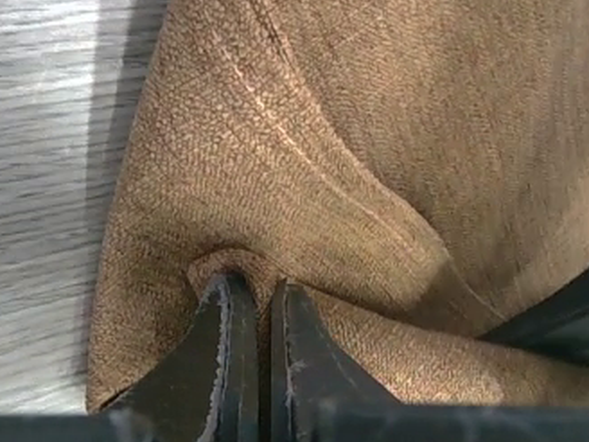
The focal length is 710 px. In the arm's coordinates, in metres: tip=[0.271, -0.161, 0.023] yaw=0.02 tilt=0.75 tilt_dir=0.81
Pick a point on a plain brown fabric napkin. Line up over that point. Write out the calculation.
Plain brown fabric napkin: at (448, 53)
Going straight down, the gripper lands at: (246, 284)
Error right in the image ~ 0.053 m
Error up in the image ~ 0.046 m
Image right, in the arm's axes = (cos(yaw), sin(yaw)) = (cos(0.02), sin(0.02)) = (1.000, 0.020)
Image up, in the arm's axes = (-sin(yaw), cos(yaw)) = (-0.020, 1.000)
Move = error right * image right + error up * image up = 0.053 * (1.000, 0.020) + 0.046 * (-0.020, 1.000) = (0.052, 0.047) m
New position = tip + move = (0.271, -0.161) + (0.052, 0.047) = (0.323, -0.114) m
Length of the move = sqrt(0.052**2 + 0.047**2) = 0.070 m
Lined up before moving (within 0.02 m)? 0.070 >= 0.02, so no
